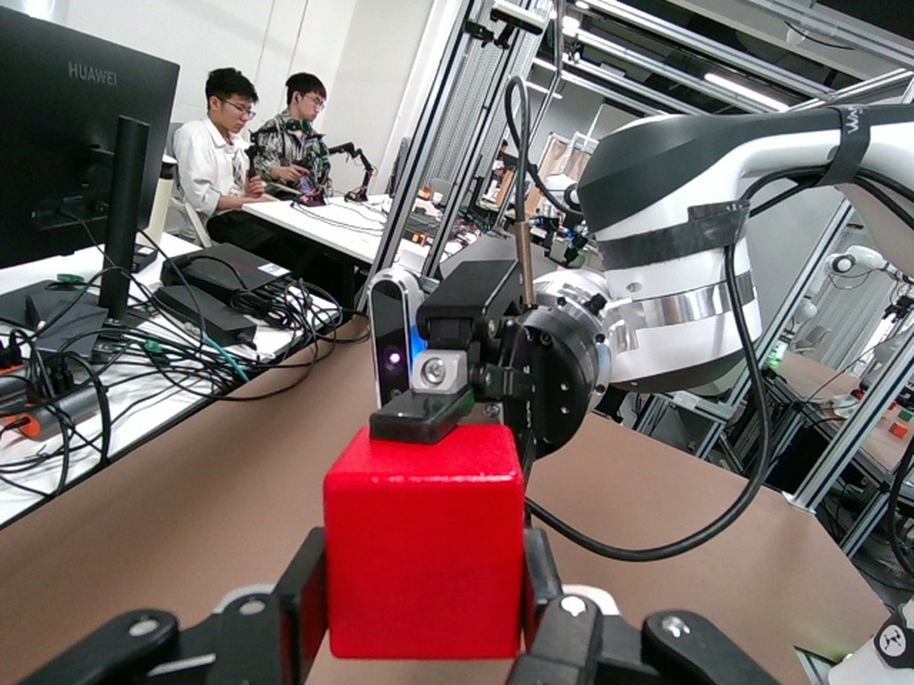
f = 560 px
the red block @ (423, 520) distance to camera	13.5 cm
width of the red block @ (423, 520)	4.8 cm
